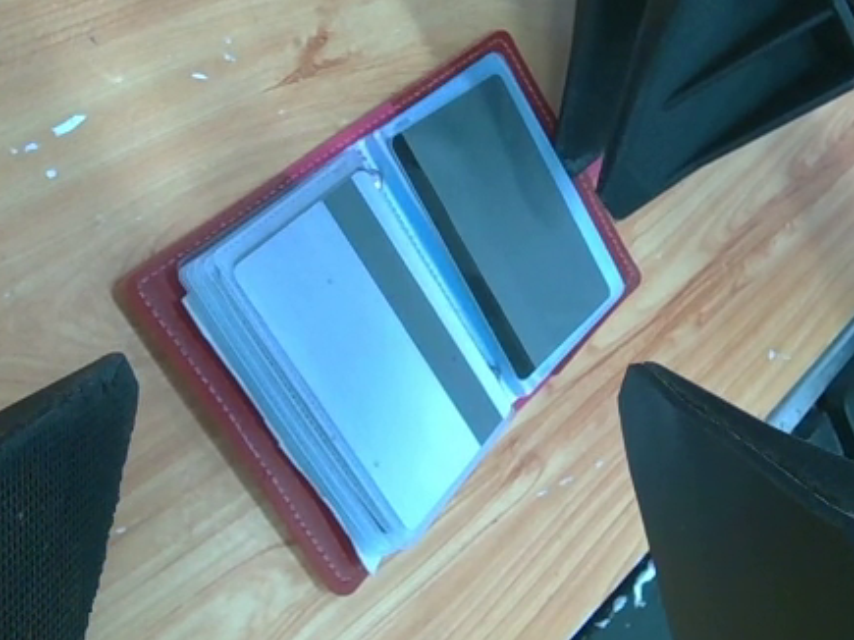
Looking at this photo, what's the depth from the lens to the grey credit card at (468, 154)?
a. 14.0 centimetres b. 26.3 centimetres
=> b
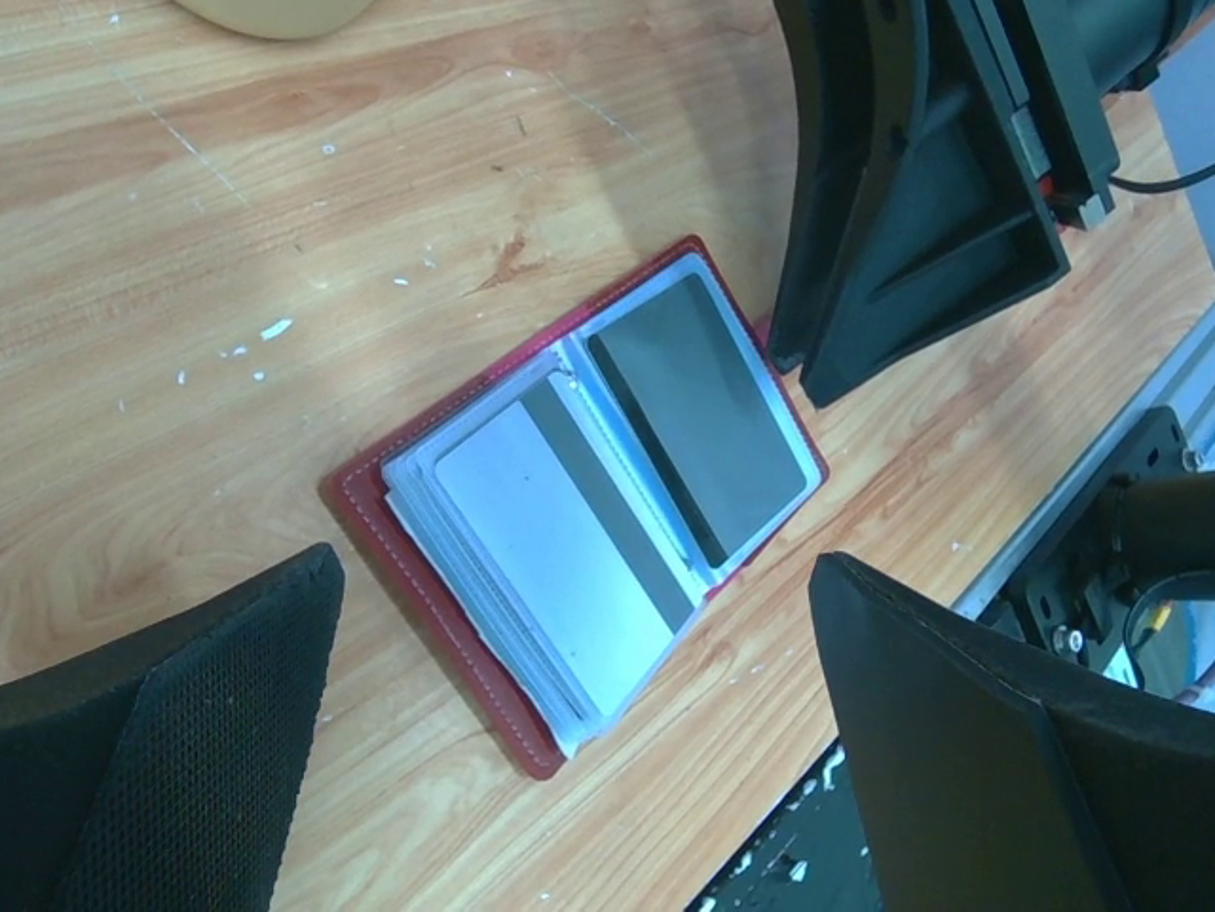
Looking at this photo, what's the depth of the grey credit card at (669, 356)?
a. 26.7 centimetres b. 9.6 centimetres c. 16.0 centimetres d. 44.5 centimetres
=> a
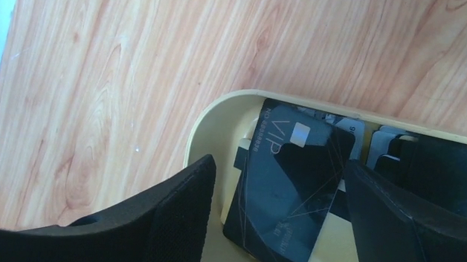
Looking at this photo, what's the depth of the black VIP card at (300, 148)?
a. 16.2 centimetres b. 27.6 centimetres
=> a
